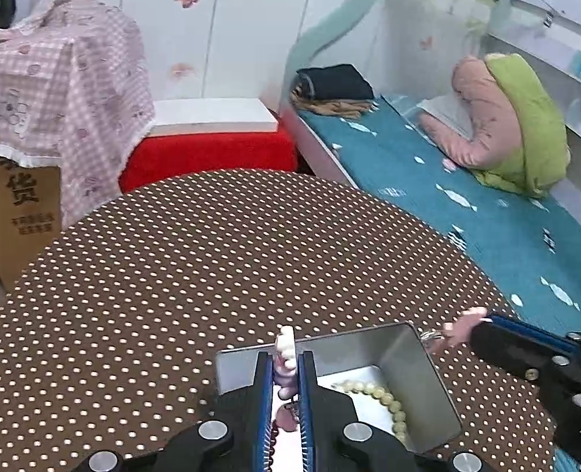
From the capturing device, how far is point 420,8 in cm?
150.6

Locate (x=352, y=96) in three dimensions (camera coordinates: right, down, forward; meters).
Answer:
(0.275, -0.626, 1.491)

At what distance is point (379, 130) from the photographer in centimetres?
148.9

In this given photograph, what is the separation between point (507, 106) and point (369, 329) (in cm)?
145.1

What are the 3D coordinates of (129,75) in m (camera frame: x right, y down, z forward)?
(-0.554, -0.575, 1.065)

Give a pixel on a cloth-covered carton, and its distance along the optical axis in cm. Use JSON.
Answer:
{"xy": [16, 130], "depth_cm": 65.3}

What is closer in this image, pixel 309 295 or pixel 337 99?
pixel 309 295

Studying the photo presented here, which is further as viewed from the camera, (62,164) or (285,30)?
(285,30)

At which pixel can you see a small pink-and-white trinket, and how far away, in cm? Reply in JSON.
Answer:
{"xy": [286, 343], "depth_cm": 12.0}

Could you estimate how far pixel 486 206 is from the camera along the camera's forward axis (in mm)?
1202

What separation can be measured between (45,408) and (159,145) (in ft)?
3.854

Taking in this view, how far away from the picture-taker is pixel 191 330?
0.944 ft

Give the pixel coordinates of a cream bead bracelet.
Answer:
[381, 398]

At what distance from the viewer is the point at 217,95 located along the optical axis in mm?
1579

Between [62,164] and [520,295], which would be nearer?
[62,164]

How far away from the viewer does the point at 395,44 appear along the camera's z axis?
163.2 centimetres

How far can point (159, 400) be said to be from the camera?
0.769 feet

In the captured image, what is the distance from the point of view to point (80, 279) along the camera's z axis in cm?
30.4

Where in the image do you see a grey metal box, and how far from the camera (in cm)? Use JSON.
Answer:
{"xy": [424, 395], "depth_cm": 22.5}

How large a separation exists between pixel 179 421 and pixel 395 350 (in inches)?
6.89

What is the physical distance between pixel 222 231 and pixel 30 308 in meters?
0.221
